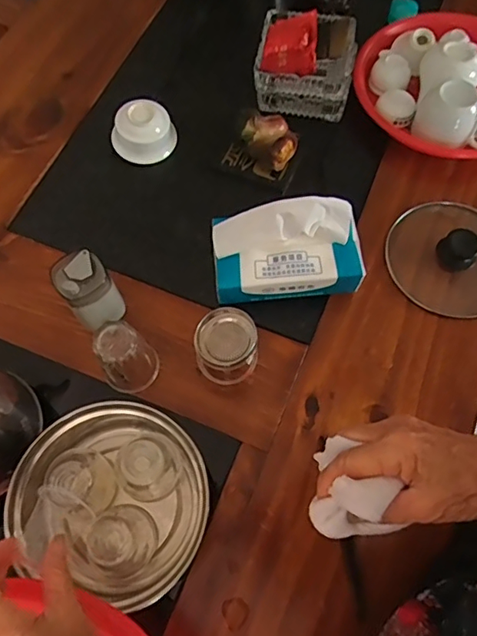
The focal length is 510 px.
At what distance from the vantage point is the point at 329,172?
0.644 metres

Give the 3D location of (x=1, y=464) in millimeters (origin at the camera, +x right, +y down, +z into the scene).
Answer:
(-223, 137, 479)

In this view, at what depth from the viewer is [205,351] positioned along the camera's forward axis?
50.2cm

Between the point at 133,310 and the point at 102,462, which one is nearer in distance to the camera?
the point at 102,462

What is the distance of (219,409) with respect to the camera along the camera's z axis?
53.1cm

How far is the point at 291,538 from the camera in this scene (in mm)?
482

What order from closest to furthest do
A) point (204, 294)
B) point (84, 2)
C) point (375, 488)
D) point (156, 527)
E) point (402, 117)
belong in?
1. point (375, 488)
2. point (156, 527)
3. point (204, 294)
4. point (402, 117)
5. point (84, 2)

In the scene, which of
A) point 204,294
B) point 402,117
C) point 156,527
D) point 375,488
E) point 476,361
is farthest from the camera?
point 402,117

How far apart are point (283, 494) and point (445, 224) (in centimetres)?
39.3

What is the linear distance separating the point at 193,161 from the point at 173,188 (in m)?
0.050

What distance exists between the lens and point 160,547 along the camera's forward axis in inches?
17.96

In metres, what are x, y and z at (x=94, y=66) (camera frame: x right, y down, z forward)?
(-0.204, -0.355, 0.715)

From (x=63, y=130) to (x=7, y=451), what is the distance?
422 millimetres

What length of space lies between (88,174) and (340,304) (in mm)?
361

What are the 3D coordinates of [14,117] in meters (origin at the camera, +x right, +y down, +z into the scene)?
(-0.299, -0.267, 0.676)

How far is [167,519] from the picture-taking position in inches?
18.35

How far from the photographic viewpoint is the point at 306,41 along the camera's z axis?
64.1cm

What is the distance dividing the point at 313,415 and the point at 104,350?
0.725 ft

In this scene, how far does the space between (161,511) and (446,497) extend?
260 millimetres

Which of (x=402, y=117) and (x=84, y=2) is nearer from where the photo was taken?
(x=402, y=117)

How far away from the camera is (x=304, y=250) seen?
53.5 centimetres

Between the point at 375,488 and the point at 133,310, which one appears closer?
the point at 375,488

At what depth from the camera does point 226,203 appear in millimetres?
634
